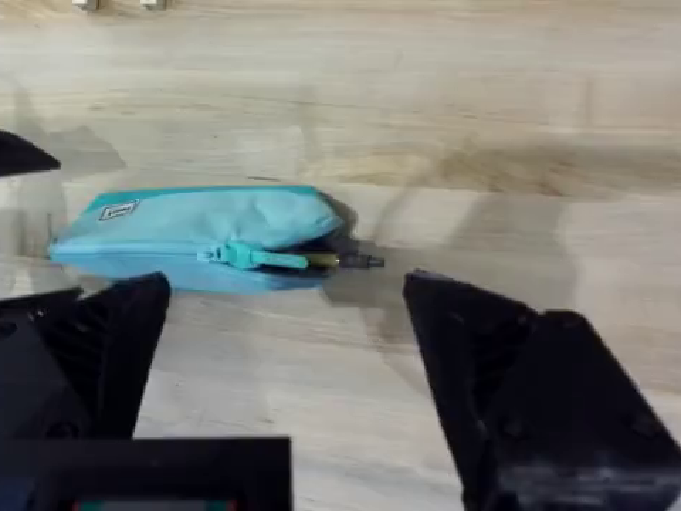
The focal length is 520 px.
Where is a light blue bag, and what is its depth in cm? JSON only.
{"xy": [214, 234], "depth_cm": 36.8}
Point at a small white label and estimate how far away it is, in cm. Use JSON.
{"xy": [124, 207], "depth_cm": 42.4}
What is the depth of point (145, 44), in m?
0.466
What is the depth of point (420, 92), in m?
0.407
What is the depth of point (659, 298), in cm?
37.2
